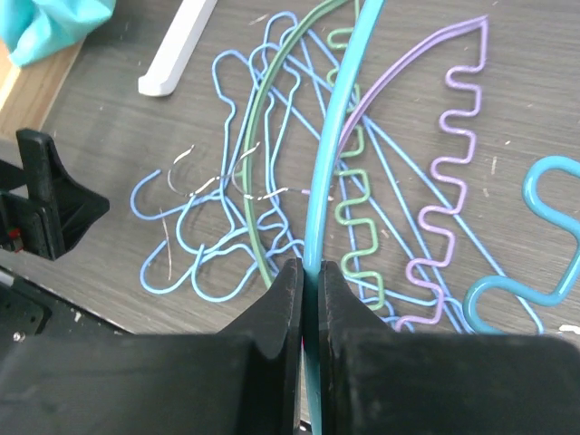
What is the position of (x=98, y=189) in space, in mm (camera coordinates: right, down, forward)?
(-218, -32, 464)

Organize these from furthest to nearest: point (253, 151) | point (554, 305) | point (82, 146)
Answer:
1. point (82, 146)
2. point (253, 151)
3. point (554, 305)

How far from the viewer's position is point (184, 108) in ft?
1.503

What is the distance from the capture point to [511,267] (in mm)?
310

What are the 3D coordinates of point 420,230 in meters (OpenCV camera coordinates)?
(0.116, 0.012, 0.341)

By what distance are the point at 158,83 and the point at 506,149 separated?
37.1 centimetres

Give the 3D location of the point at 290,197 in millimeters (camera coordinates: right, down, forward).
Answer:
(1, -20, 388)

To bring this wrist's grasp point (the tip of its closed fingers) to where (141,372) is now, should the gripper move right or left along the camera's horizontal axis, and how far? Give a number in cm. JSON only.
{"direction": "left", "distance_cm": 2.0}

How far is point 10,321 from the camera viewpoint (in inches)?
17.32

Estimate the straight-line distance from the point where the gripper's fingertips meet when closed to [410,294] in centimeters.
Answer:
20.8

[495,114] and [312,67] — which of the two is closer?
[495,114]

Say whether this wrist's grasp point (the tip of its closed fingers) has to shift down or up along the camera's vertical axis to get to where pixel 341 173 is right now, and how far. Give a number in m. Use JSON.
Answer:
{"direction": "up", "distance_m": 0.062}

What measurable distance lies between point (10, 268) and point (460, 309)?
1.604ft

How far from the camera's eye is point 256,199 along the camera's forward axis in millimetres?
398

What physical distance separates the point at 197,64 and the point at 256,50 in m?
0.077

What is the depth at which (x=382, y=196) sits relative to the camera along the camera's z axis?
1.180 feet

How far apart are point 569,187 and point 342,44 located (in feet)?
0.843

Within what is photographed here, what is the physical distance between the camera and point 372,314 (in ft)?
0.299

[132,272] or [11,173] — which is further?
[132,272]

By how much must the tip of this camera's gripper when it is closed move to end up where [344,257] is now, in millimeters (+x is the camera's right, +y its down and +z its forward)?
(42, 16, 200)

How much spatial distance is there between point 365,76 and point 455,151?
0.122 metres

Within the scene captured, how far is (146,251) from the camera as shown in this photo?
1.384 ft

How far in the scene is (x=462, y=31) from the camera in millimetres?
376

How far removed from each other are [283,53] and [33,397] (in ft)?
1.449

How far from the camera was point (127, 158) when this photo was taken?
464 mm

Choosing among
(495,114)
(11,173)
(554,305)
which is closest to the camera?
(554,305)

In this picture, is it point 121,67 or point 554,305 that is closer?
point 554,305
